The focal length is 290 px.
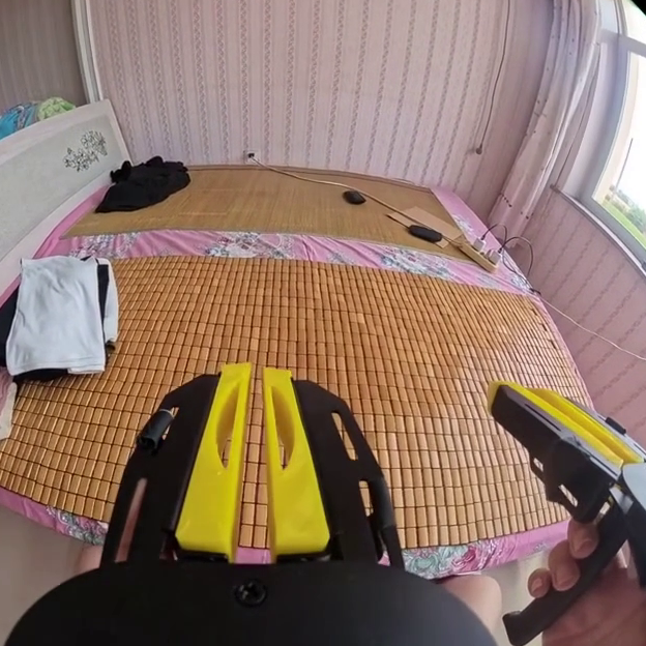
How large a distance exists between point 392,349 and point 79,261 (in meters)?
0.890

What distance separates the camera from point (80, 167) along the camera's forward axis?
115.2 cm

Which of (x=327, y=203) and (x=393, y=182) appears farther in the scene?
(x=393, y=182)

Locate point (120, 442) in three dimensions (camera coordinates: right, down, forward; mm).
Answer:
(-427, 251, 486)

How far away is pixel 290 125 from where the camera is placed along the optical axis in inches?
66.15

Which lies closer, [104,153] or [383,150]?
[104,153]

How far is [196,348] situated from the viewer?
27.69 inches

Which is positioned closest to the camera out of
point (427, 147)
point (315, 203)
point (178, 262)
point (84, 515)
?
point (84, 515)

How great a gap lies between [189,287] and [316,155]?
145.9 cm

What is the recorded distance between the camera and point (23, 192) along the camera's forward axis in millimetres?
791

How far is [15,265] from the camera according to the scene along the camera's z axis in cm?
80.2

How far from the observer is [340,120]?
1.677 metres

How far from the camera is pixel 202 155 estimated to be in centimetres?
174.8

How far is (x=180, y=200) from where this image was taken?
1.334 m

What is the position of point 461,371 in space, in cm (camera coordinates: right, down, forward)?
(40.6, 12.8, 80.7)

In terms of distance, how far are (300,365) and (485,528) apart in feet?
1.932

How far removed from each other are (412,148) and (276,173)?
94.0 cm

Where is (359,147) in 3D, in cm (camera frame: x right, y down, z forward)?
(28.7, -117.3, 180.5)

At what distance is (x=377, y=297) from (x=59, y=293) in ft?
3.009

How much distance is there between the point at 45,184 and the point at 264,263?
1.227m

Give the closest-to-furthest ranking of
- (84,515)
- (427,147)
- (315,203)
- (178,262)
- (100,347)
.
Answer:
(84,515), (100,347), (178,262), (315,203), (427,147)

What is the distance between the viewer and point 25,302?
0.469 m

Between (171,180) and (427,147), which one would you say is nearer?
(171,180)
